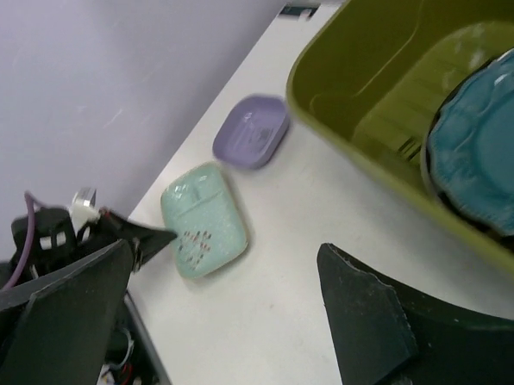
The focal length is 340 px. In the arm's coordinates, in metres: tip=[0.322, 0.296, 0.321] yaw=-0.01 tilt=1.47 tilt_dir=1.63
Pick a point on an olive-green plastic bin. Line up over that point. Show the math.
Olive-green plastic bin: pixel (371, 81)
Going straight down, the gripper lands at: (403, 350)
Gap right in the picture ≈ 0.056 m, after correcting for the viewing angle (in raw pixels, the point is left of the landing spot)
Gap up in the picture ≈ 0.314 m
Picture right, in the arm's axes = (cos(yaw), sin(yaw)) = (cos(-0.01), sin(-0.01)) = (1.000, -0.010)
Picture up, in the arm's axes = (-sin(yaw), cos(yaw)) = (0.010, 1.000)
Move = gap right × picture right + gap up × picture up = 0.056 × (1.000, -0.010) + 0.314 × (0.010, 1.000) = (0.059, 0.313) m
New position = tip + move = (0.322, 0.296) + (0.059, 0.313) = (0.381, 0.609) m
Length of the move = √(0.059² + 0.313²) = 0.319 m
Lined up already (within 0.02 m)? 0.319 ≥ 0.02, so no
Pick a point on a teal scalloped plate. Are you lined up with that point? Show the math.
Teal scalloped plate: pixel (471, 141)
Going straight down, the gripper lands at: (403, 350)
Gap right in the picture ≈ 0.124 m
Gap up in the picture ≈ 0.169 m
Picture right, in the arm's axes = (cos(yaw), sin(yaw)) = (cos(-0.01), sin(-0.01)) = (1.000, -0.010)
Picture up, in the arm's axes = (-sin(yaw), cos(yaw)) = (0.010, 1.000)
Move = gap right × picture right + gap up × picture up = 0.124 × (1.000, -0.010) + 0.169 × (0.010, 1.000) = (0.126, 0.168) m
New position = tip + move = (0.322, 0.296) + (0.126, 0.168) = (0.448, 0.464) m
Length of the move = √(0.126² + 0.168²) = 0.210 m
Lined up (within 0.02 m)? 0.210 ≥ 0.02, so no
